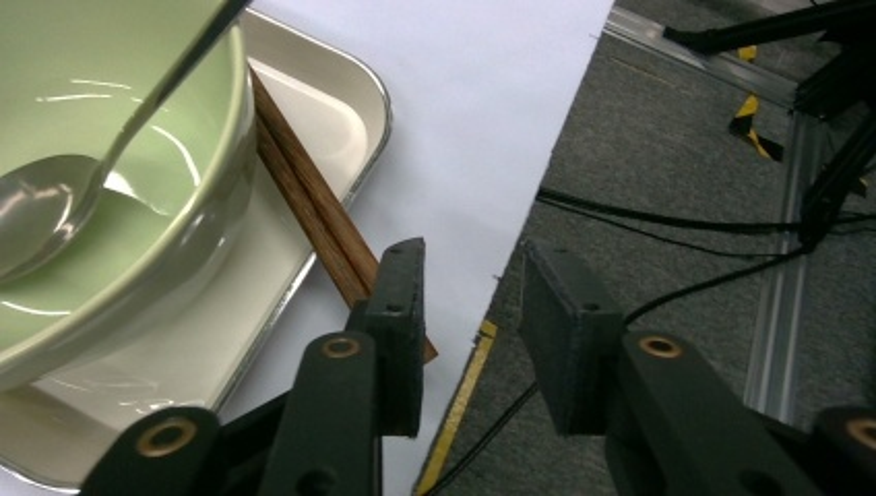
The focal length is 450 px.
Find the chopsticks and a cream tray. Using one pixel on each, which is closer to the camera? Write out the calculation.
Chopsticks: pixel (319, 222), depth ≈ 14.0 cm
Cream tray: pixel (341, 102), depth ≈ 16.9 cm
Comparison: 14.0 < 16.9
Closer to the camera: chopsticks
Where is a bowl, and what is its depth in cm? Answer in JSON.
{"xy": [155, 156], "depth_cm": 14.1}
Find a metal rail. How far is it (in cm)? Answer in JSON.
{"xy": [786, 311], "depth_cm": 86.9}
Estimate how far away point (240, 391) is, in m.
0.134
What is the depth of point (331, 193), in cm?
14.3
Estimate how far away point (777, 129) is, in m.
1.012
